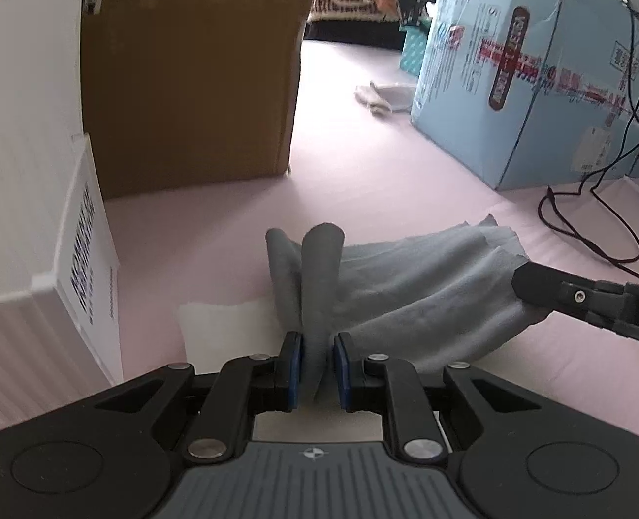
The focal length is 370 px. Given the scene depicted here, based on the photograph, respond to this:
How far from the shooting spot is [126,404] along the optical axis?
0.250 ft

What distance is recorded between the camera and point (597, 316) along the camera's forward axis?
0.128 meters

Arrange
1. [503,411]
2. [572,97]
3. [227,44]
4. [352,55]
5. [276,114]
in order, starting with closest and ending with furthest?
[503,411] < [227,44] < [276,114] < [572,97] < [352,55]

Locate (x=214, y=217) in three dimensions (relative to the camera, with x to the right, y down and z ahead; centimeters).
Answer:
(-8.0, -3.2, 27.3)

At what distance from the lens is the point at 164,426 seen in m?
0.069

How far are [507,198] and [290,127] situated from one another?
0.812 ft

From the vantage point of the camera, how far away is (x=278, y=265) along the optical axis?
186 mm

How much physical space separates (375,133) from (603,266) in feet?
1.023

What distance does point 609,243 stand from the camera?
0.345m

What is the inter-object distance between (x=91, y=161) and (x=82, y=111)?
0.078 m

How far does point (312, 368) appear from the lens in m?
0.145

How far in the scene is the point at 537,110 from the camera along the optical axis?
0.311 meters

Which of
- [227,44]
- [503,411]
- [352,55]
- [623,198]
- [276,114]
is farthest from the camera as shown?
[352,55]

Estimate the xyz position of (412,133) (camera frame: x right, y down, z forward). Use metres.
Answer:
(0.123, -0.166, 0.456)

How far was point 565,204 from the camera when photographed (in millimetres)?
390

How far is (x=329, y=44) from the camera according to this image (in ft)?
2.842

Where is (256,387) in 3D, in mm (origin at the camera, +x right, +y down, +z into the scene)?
(-16, 33, 91)

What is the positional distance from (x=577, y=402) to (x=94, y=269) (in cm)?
29.5

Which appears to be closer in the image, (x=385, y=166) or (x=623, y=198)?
(x=385, y=166)

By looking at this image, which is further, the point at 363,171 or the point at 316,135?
the point at 316,135

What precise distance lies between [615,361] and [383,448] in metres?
0.274

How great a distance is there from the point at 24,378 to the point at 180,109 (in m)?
0.208

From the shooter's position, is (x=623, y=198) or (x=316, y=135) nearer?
(x=316, y=135)
